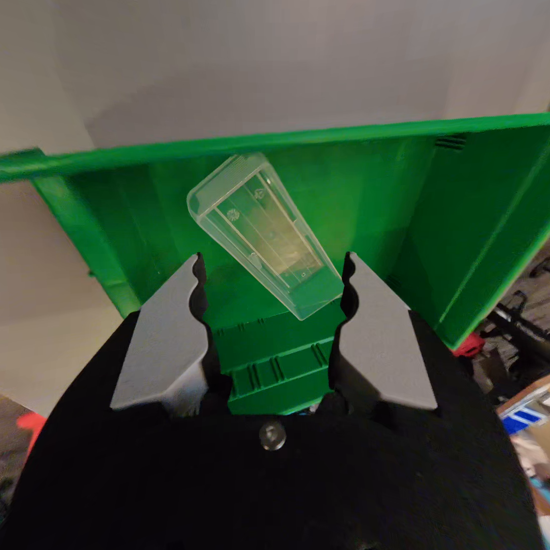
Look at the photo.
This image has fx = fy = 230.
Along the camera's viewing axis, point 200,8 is 5 in out.
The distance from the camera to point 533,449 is 85 in.
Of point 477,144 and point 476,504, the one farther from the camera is point 477,144.
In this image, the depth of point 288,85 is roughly 6 in.
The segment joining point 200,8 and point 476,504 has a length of 8 in.
